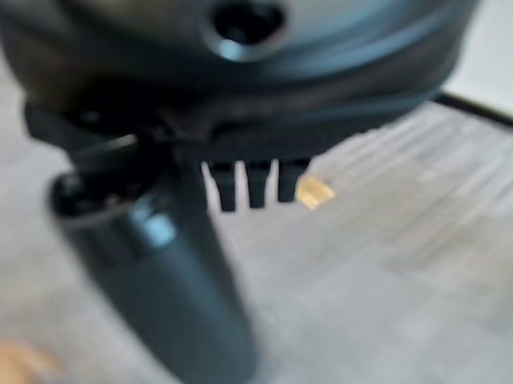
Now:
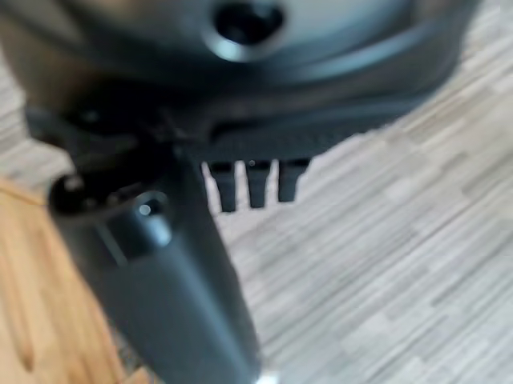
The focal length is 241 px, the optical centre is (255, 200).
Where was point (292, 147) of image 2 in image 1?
on the gripper
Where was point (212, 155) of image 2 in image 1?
on the gripper
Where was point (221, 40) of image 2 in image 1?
moved
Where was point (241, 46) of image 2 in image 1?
moved
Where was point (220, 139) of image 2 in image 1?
on the gripper
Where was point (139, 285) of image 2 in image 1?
on the gripper
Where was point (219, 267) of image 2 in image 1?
on the gripper
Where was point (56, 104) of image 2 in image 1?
on the gripper
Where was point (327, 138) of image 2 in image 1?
on the gripper
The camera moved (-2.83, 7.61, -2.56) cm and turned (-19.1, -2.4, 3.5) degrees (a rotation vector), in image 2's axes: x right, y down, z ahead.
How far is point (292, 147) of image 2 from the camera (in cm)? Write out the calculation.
In image 1: it moves with the camera, so can't triangulate
Depth by eye: about 6.7 cm
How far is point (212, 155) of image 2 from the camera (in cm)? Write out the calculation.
In image 1: it moves with the camera, so can't triangulate
Depth by eye: about 6.9 cm
